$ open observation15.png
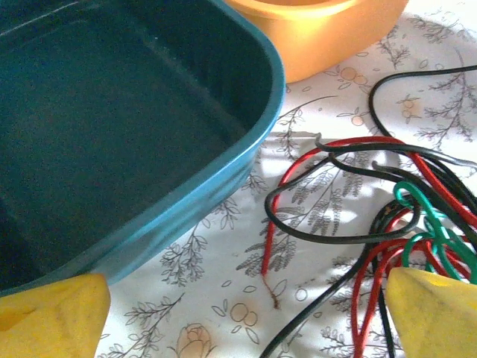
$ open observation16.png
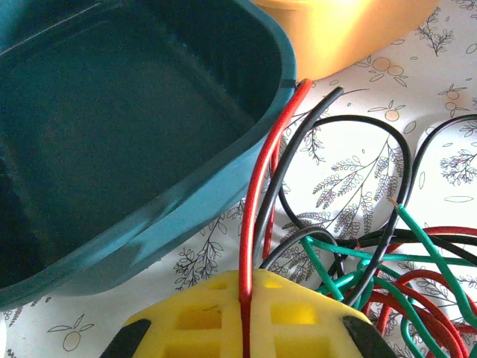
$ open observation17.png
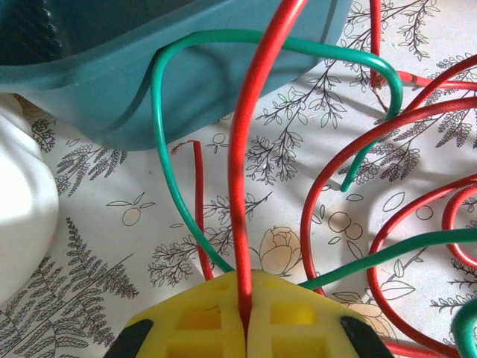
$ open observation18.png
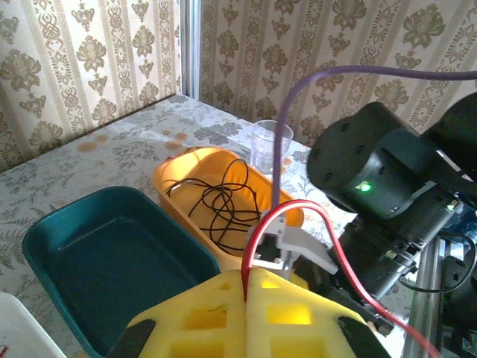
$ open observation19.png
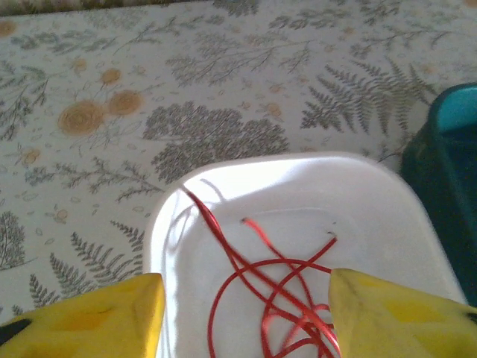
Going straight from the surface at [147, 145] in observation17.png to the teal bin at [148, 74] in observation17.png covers four centimetres.
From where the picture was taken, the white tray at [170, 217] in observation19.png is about seventeen centimetres away.
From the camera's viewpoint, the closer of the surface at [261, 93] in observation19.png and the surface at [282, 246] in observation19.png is the surface at [282, 246] in observation19.png.
